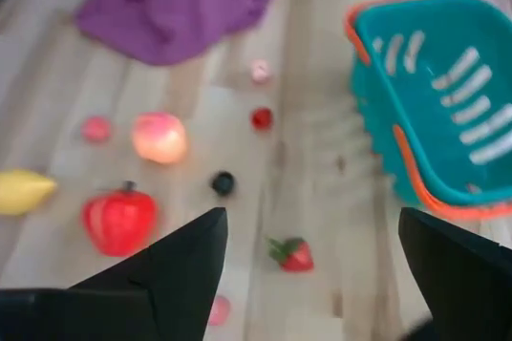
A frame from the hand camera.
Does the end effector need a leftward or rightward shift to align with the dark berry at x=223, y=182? left
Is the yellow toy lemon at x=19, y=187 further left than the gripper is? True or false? true
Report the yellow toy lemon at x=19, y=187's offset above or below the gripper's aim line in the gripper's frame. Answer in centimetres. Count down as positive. 5.8
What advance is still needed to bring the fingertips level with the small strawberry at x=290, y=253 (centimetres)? 13.1
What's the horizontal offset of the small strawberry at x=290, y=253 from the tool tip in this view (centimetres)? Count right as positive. -1.3
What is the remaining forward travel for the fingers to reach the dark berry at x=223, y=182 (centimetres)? 18.6
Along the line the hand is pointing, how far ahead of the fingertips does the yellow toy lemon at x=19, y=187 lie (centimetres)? 15.6
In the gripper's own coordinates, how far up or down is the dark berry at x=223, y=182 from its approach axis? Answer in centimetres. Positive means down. 6.6
